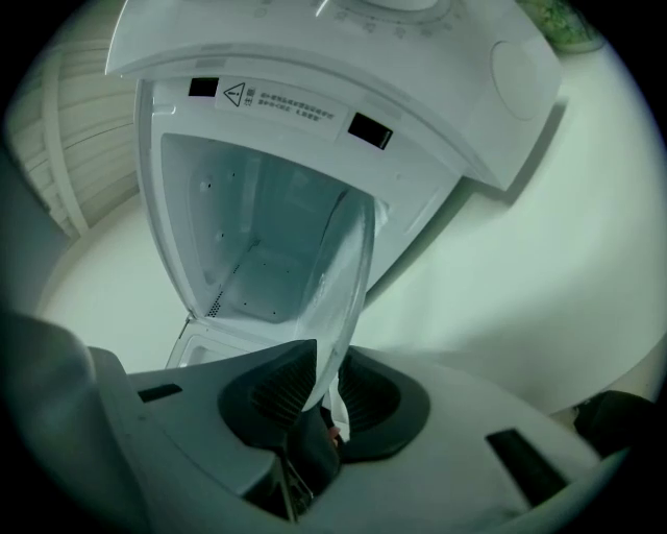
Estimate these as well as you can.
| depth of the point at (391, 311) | 0.151 m |
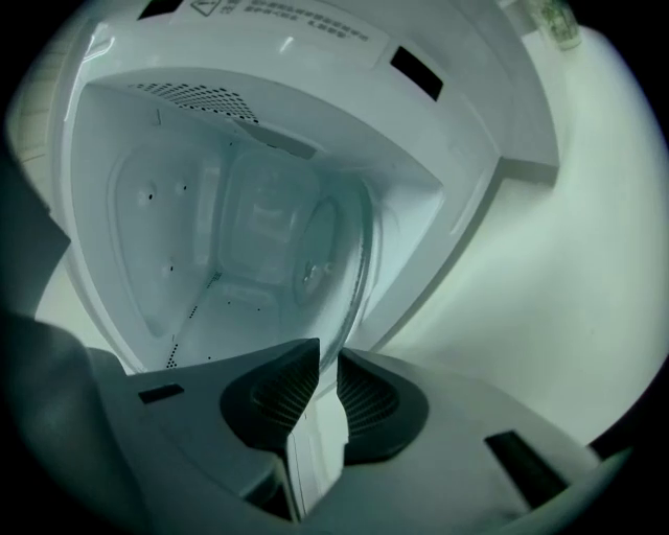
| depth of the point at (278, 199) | 0.257 m |
